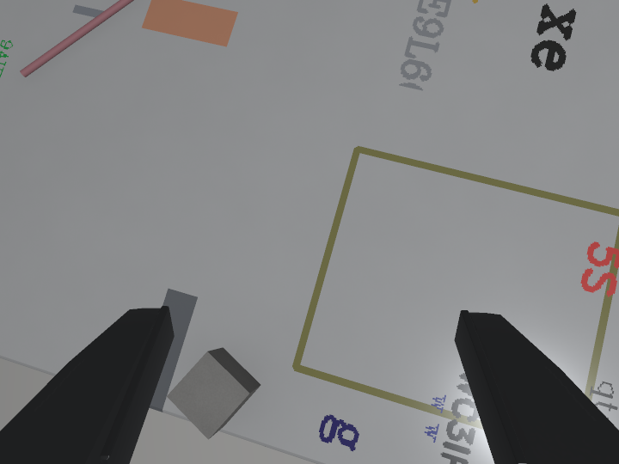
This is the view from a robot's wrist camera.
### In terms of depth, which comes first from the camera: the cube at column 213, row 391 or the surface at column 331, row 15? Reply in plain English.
It's the cube at column 213, row 391.

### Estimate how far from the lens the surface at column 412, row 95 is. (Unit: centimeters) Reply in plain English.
27.1 cm, roughly.

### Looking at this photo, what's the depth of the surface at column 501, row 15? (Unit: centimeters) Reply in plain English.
Roughly 27.4 cm.

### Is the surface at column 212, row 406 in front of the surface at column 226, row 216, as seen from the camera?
yes

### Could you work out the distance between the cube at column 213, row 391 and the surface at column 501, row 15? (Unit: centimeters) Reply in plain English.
Close to 24.9 cm.

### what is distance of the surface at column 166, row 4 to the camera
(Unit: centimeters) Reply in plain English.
That's 29.4 cm.

